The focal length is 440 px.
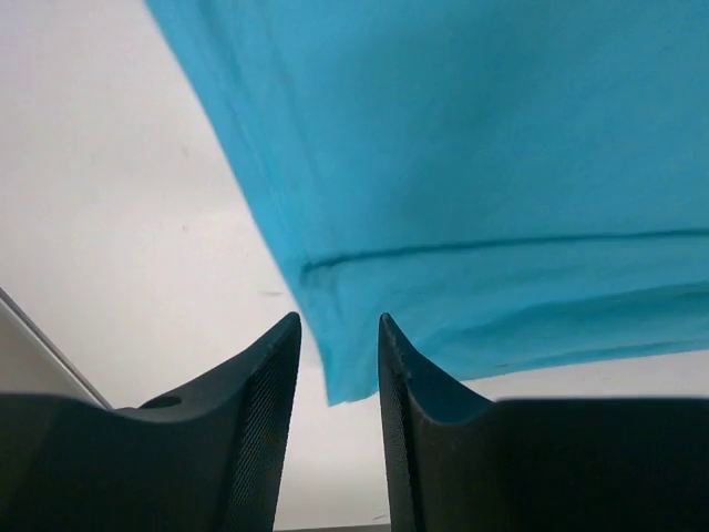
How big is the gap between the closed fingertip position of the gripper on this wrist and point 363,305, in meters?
0.091

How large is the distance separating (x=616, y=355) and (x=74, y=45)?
0.304m

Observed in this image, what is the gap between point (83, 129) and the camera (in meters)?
0.209

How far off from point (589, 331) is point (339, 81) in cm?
17.6

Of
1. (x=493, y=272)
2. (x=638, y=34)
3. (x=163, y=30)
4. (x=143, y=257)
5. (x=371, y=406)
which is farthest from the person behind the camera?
(x=371, y=406)

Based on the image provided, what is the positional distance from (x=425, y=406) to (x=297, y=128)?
6.03 inches

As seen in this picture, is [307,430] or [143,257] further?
[307,430]

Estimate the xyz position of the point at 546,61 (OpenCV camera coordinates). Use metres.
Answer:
(0.073, -0.079, 0.164)

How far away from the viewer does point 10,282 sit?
0.898 feet

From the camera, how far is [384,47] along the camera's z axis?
17.1 centimetres

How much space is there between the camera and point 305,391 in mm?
290

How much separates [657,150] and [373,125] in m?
0.116

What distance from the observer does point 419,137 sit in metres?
0.188

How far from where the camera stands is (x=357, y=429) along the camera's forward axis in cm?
30.2

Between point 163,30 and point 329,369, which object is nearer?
point 163,30

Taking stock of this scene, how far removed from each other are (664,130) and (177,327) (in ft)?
0.890

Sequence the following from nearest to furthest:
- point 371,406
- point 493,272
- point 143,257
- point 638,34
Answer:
point 638,34 → point 493,272 → point 143,257 → point 371,406

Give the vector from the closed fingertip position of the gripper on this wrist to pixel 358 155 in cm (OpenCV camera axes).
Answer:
(0.8, -6.8, 4.7)

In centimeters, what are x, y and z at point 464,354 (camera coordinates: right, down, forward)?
(6.2, 4.7, 24.5)

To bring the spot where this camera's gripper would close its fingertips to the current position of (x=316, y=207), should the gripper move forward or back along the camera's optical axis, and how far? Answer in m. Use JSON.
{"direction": "forward", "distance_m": 0.064}

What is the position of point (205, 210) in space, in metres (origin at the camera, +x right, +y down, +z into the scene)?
(-0.077, -0.031, 0.224)

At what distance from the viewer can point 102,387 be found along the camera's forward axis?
320 millimetres

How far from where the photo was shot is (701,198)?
0.596 ft

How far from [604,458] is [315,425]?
0.295m

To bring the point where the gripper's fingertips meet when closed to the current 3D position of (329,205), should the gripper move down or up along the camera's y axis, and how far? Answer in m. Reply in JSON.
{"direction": "up", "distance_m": 0.048}

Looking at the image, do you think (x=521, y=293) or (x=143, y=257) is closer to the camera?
(x=521, y=293)

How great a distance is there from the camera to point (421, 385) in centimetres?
8.6
